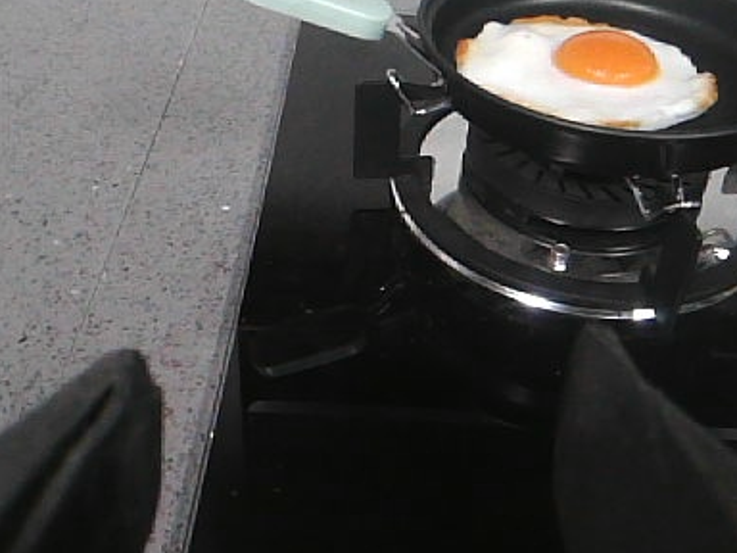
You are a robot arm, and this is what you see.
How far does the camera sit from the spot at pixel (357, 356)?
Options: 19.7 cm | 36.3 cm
36.3 cm
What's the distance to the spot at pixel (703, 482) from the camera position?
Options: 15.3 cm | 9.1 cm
9.1 cm
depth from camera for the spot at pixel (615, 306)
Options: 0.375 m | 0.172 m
0.375 m
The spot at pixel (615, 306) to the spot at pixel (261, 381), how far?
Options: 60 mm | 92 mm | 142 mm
142 mm
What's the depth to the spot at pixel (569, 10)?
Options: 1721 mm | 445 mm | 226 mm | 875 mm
445 mm
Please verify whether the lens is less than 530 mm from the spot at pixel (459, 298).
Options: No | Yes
Yes
